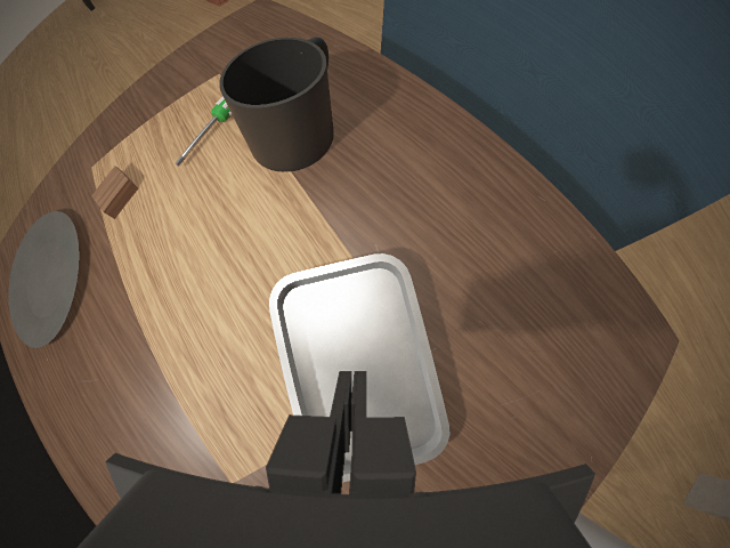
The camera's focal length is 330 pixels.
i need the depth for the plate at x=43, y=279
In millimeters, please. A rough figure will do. 260 millimeters
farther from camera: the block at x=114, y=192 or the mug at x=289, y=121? the block
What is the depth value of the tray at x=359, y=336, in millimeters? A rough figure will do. 256 millimeters
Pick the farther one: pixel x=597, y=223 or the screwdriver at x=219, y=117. pixel x=597, y=223
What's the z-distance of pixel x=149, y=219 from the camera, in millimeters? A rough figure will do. 280 millimeters
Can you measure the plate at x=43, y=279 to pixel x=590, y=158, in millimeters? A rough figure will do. 907 millimeters
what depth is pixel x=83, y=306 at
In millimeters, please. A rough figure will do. 259 millimeters
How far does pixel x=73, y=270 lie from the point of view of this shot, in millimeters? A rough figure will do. 254 millimeters
